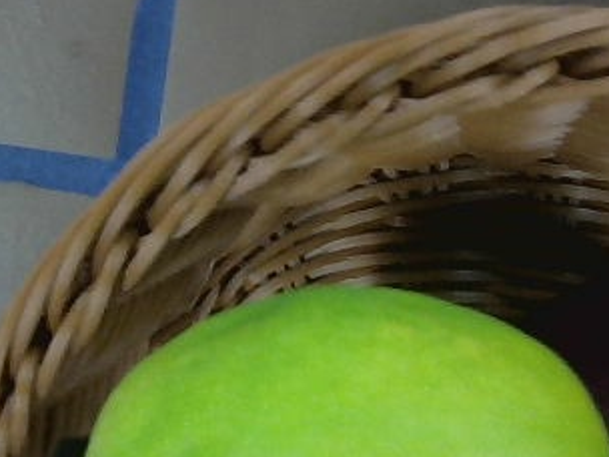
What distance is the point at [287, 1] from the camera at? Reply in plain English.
From the lens, the point at [287, 1] is about 226 mm away.
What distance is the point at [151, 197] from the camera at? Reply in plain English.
From the lens, the point at [151, 197] is about 165 mm away.
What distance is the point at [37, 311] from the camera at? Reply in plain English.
From the lens, the point at [37, 311] is about 166 mm away.
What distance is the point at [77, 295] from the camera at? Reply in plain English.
From the lens, the point at [77, 295] is about 168 mm away.
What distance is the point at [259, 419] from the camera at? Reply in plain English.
From the lens, the point at [259, 419] is about 144 mm away.
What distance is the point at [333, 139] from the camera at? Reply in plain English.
From the lens, the point at [333, 139] is about 162 mm away.
